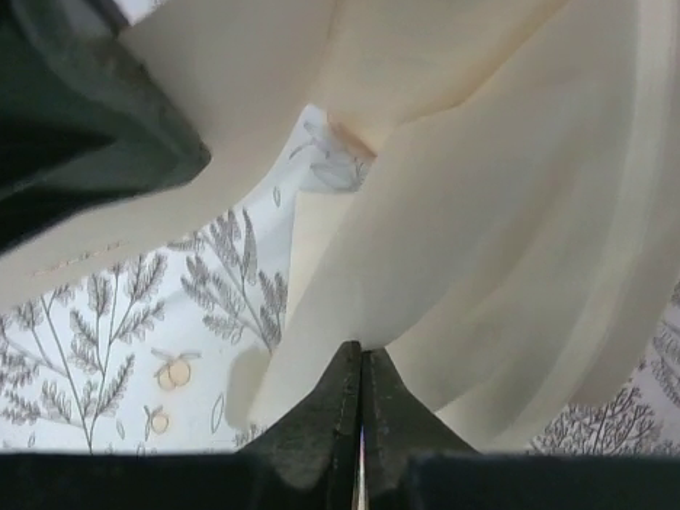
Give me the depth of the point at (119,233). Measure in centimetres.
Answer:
The estimated depth of the point at (119,233) from the camera is 16.4cm.
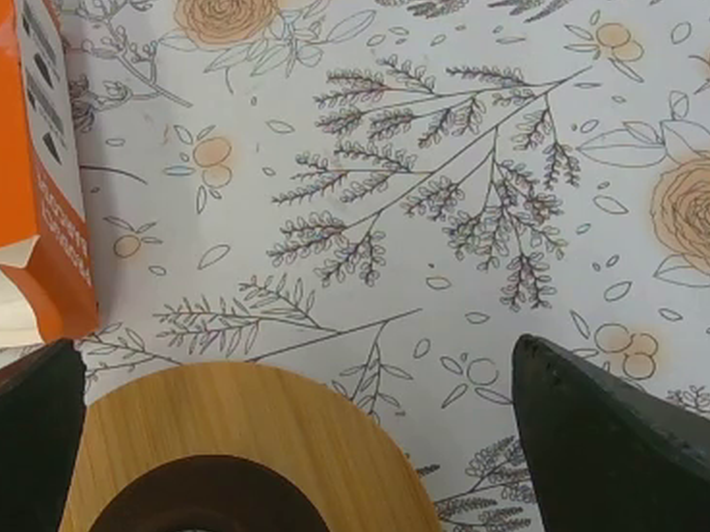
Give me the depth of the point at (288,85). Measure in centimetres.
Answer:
The estimated depth of the point at (288,85) from the camera is 26.0cm.
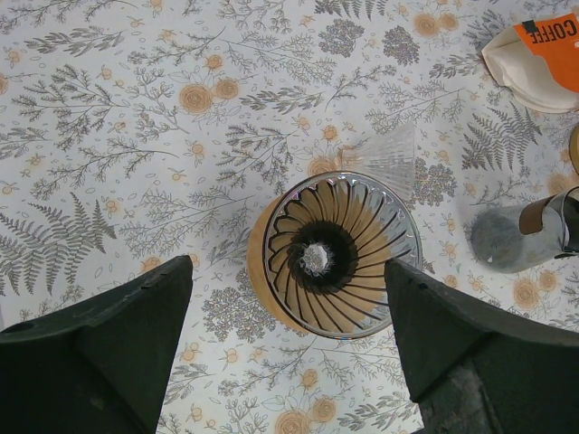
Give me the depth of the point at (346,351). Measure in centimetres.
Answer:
The estimated depth of the point at (346,351) from the camera is 42.0cm.
